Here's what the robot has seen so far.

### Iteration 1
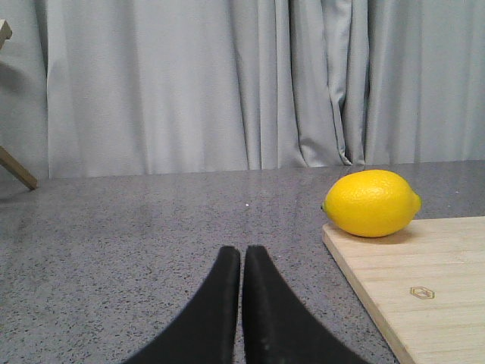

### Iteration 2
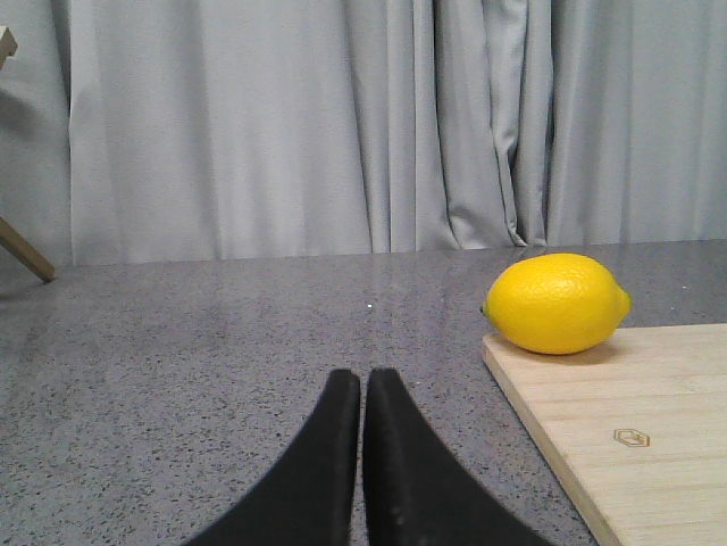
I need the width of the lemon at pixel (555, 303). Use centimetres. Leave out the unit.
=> 7.5
